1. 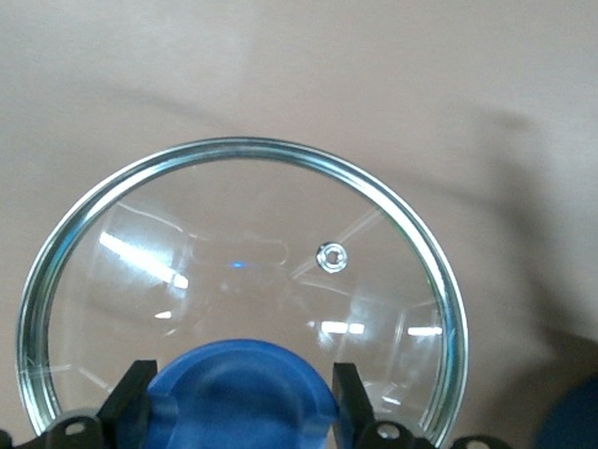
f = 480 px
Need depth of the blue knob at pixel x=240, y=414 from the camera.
14.1 cm
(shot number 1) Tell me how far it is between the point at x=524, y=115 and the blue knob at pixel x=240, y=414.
28.3 cm
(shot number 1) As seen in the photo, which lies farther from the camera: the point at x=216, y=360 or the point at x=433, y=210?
the point at x=433, y=210
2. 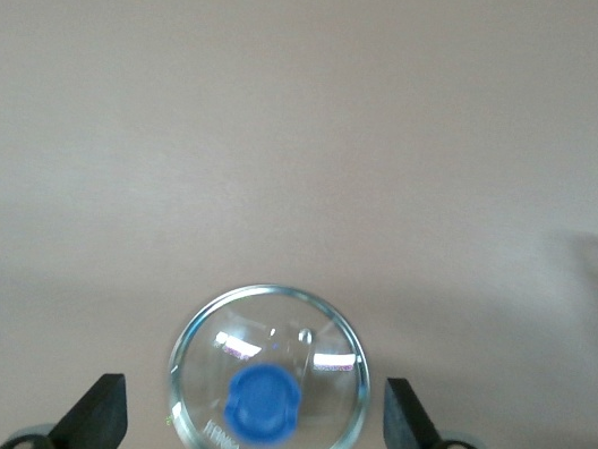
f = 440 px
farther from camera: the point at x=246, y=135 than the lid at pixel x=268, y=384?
yes
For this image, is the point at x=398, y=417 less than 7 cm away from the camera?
no
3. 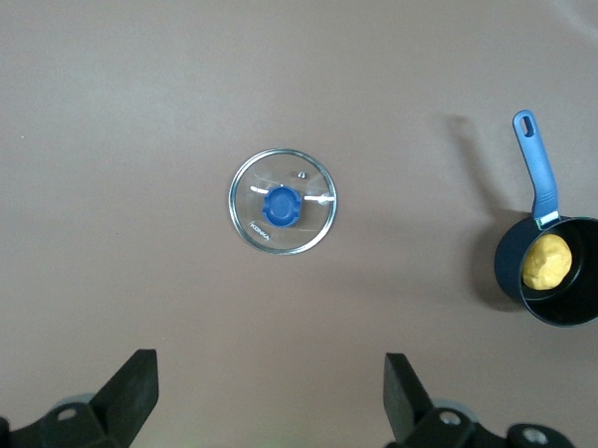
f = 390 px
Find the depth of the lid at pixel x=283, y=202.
57.3 cm
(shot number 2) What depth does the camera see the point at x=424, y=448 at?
11.3 cm
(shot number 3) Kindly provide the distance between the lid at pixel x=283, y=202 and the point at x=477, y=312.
39.3 cm
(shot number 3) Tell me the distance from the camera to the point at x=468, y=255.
65.3 cm
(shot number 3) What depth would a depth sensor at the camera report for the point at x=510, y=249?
61.1 cm
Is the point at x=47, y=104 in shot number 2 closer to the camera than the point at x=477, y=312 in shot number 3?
yes
